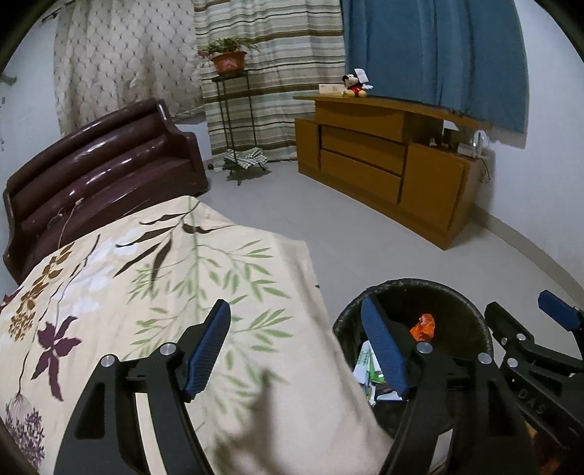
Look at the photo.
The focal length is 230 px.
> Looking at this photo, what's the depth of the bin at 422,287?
31.8cm.
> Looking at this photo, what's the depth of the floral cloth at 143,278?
23.1cm.
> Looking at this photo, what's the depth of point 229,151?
192.5cm.
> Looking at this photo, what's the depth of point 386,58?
118.1cm.
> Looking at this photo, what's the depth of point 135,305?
19.9cm.
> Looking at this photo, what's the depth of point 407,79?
116.1cm.
